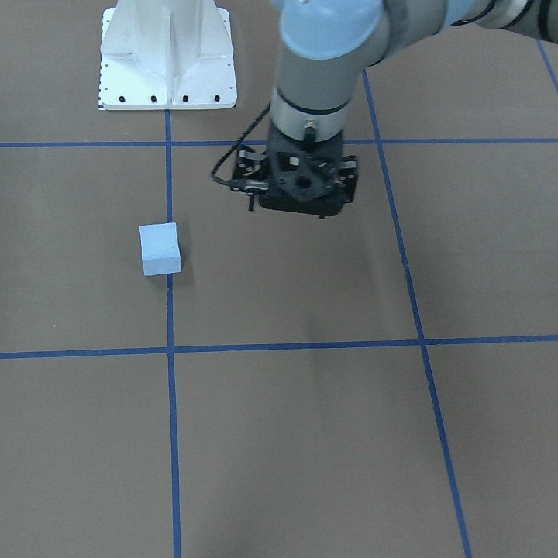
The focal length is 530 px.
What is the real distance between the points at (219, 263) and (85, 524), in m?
0.441
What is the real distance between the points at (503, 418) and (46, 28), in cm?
110.6
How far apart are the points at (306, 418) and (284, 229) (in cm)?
32.4
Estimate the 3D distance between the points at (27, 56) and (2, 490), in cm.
81.1
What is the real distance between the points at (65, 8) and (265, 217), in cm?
63.9
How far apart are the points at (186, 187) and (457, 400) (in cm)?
56.5
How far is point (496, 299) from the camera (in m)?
0.892
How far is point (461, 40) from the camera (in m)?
1.140
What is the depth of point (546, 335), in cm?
87.6
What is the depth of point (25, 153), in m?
0.971
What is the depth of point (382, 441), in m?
0.789
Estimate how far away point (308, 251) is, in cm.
91.9
